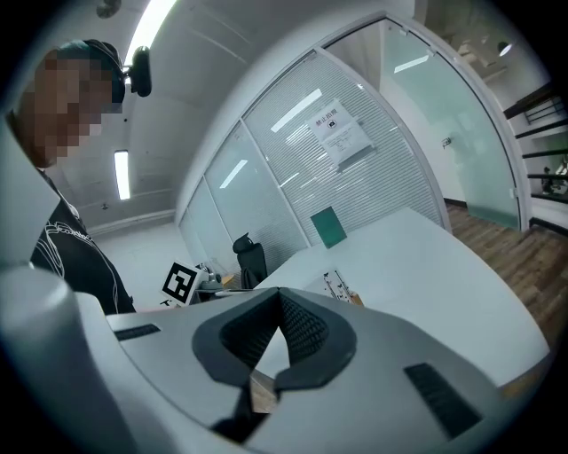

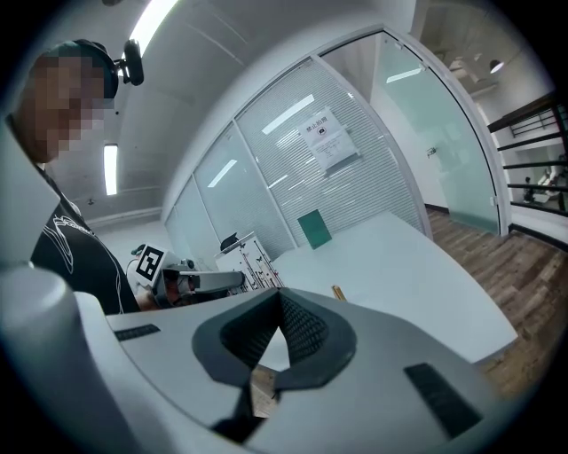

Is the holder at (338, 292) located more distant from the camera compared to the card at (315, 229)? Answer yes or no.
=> no
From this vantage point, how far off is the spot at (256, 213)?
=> about 145.8 centimeters
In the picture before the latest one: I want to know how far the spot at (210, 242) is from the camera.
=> about 232.0 centimeters
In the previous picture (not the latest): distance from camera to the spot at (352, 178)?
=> about 92.5 centimeters
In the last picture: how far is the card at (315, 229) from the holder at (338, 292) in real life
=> about 68.5 centimeters
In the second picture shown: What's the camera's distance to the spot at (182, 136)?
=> about 188.8 centimeters
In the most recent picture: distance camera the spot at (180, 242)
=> about 264.0 centimeters
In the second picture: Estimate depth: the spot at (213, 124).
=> about 149.7 centimeters
